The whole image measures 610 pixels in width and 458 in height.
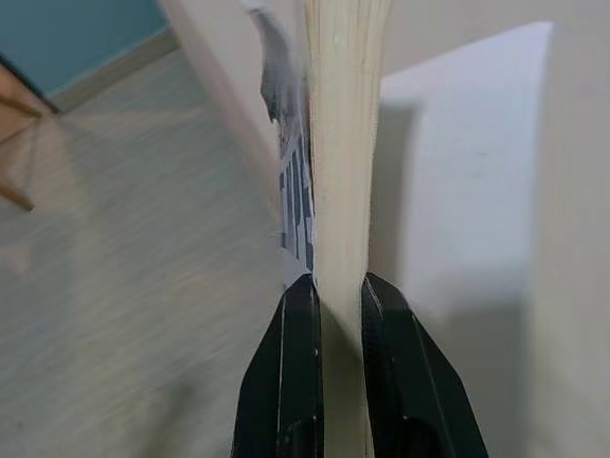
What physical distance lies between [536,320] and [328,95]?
0.21 meters

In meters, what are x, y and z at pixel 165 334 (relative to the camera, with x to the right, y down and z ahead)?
(-0.284, 0.215, 0.866)

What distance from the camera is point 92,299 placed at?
96.2 centimetres

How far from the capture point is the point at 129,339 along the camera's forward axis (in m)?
0.88

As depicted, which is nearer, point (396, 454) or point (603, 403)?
point (396, 454)

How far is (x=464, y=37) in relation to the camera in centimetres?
34.5

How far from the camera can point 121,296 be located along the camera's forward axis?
36.61 inches

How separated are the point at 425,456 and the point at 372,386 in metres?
0.02

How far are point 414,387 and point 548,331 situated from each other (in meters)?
0.21

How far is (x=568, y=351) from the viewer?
0.753 feet

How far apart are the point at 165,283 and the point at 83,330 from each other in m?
0.22

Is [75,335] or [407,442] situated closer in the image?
[407,442]

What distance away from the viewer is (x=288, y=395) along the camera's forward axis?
0.07m

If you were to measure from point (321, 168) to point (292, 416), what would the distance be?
52 millimetres

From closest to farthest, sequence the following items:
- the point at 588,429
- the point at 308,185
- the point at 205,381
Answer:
the point at 308,185, the point at 588,429, the point at 205,381

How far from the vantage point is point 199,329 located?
2.805 ft

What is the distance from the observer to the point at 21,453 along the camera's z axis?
86.6 cm

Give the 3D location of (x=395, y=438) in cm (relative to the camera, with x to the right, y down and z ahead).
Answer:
(1.5, 3.4, 6.9)

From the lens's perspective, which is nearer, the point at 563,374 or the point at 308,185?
the point at 308,185

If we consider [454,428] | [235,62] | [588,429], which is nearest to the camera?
[454,428]

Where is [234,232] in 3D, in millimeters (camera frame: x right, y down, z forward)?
(-149, 8, 905)

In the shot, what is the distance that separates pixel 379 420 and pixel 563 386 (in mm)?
197

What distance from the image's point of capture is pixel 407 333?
3.07 inches
